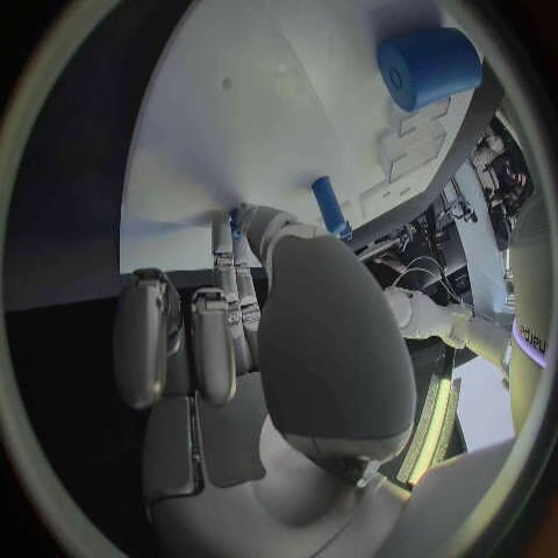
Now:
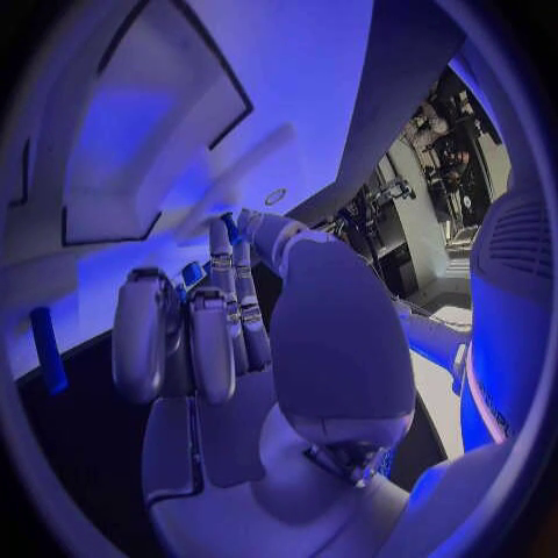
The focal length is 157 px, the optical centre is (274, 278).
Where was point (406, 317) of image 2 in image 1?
[466, 319]
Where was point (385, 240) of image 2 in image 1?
[447, 260]
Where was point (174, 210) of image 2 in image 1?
[380, 180]
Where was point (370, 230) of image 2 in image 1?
[439, 243]
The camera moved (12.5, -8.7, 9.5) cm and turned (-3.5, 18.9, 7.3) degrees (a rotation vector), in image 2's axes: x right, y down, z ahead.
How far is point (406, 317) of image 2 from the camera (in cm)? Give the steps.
Same point in image 1: (466, 319)
Lens distortion: too large to triangulate
Depth ≈ 36.8 cm
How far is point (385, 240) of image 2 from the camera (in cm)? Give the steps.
Same point in image 1: (447, 260)
Lens distortion: too large to triangulate
Depth ≈ 118.4 cm
